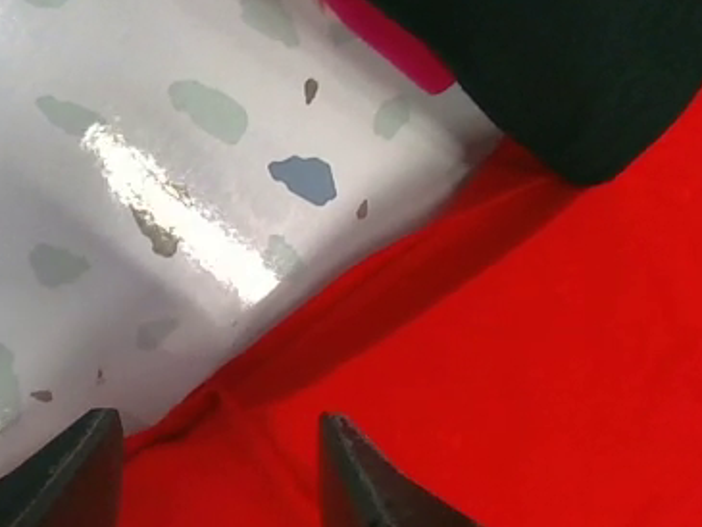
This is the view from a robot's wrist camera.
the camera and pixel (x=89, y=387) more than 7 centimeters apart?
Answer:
Yes
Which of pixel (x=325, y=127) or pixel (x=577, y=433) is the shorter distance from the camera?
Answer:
Pixel (x=325, y=127)
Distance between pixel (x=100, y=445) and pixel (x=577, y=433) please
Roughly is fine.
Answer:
18 centimeters
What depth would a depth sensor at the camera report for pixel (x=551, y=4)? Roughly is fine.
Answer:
15 centimeters
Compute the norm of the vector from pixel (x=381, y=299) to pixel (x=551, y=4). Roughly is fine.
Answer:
9 centimeters
